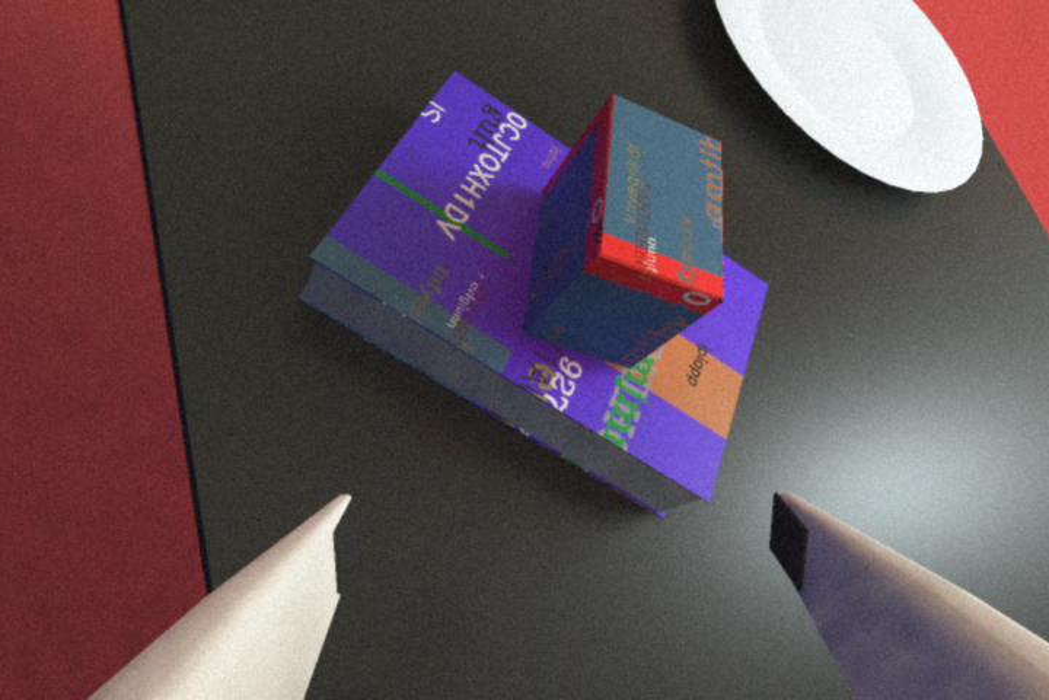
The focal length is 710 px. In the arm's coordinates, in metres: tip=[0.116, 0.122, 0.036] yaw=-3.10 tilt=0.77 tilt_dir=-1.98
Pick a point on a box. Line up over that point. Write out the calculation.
Box: at (628, 236)
Going straight down, the gripper lands at: (434, 578)
Offset right in the picture ≈ 0.031 m
Offset up in the picture ≈ 0.095 m
Picture right, in the arm's axes = (cos(yaw), sin(yaw)) = (cos(-3.10), sin(-3.10)) = (-0.999, -0.042)
Picture up, in the arm's axes = (-sin(yaw), cos(yaw)) = (0.042, -0.999)
Move = offset right · picture right + offset up · picture up = 0.031 · (-0.999, -0.042) + 0.095 · (0.042, -0.999) = (-0.027, -0.096) m
Target = tip + move = (0.116, 0.122) + (-0.027, -0.096) = (0.089, 0.026) m
Distance to move = √((-0.027)² + (-0.096)²) = 0.100 m
Lined up to begin with (within 0.02 m)? 0.100 ≥ 0.02, so no
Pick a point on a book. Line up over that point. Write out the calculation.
Book: at (466, 299)
Going straight down, the gripper lands at: (434, 578)
Offset right in the picture ≈ -0.003 m
Offset up in the picture ≈ 0.096 m
Picture right, in the arm's axes = (cos(yaw), sin(yaw)) = (cos(-3.10), sin(-3.10)) = (-0.999, -0.042)
Picture up, in the arm's axes = (-sin(yaw), cos(yaw)) = (0.042, -0.999)
Move = offset right · picture right + offset up · picture up = -0.003 · (-0.999, -0.042) + 0.096 · (0.042, -0.999) = (0.007, -0.096) m
Target = tip + move = (0.116, 0.122) + (0.007, -0.096) = (0.123, 0.026) m
Distance to move = √(0.007² + (-0.096)²) = 0.096 m
Lined up to begin with (within 0.02 m)? 0.096 ≥ 0.02, so no
